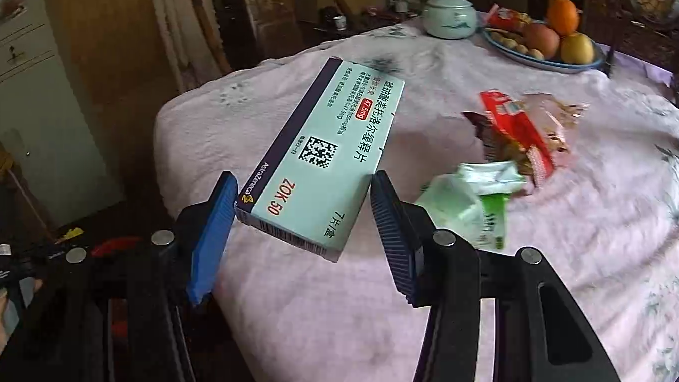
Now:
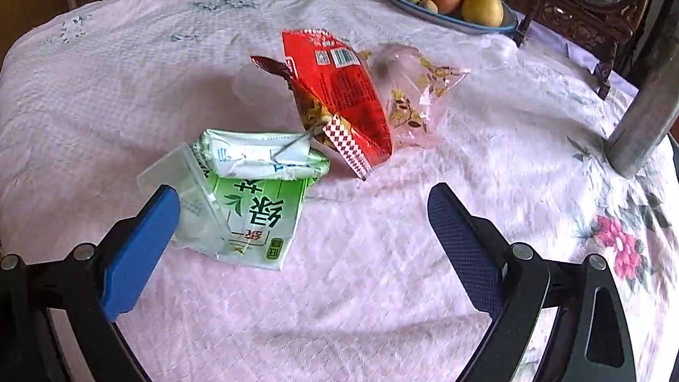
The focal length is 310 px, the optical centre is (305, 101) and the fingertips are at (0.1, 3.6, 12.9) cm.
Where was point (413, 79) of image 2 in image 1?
[555, 117]
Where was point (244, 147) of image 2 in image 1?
[479, 173]
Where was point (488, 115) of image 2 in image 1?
[598, 138]
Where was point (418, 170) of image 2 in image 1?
[562, 185]
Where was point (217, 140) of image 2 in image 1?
[468, 170]
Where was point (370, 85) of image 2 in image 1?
[532, 125]
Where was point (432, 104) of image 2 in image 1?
[565, 135]
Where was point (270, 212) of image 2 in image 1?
[488, 221]
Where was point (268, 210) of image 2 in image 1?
[486, 220]
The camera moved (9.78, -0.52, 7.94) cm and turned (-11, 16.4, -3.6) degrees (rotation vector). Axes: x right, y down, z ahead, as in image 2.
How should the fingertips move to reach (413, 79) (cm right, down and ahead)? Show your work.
In image 1: (555, 117)
Lens distortion: too large to triangulate
Estimated depth: about 23.1 cm
Right of the camera: about 8.4 cm
Down from the camera: about -1.7 cm
Offset = (right, down, depth) - fingertips = (8.4, -1.7, 23.1) - (0.1, 3.6, 12.9) = (8.3, -5.3, 10.2) cm
Between the fingers? no
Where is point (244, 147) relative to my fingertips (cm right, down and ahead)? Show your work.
In image 1: (479, 173)
Lens distortion: too large to triangulate
Estimated depth: about 15.2 cm
Right of the camera = (x - centre x) * depth / focal length = (244 - 305) * 15.2 / 310 = -3.0 cm
Down from the camera = (y - centre y) * depth / focal length = (147 - 101) * 15.2 / 310 = 2.3 cm
Offset = (right, down, depth) - fingertips = (-3.0, 2.3, 15.2) - (0.1, 3.6, 12.9) = (-3.1, -1.3, 2.3) cm
Between the fingers? no
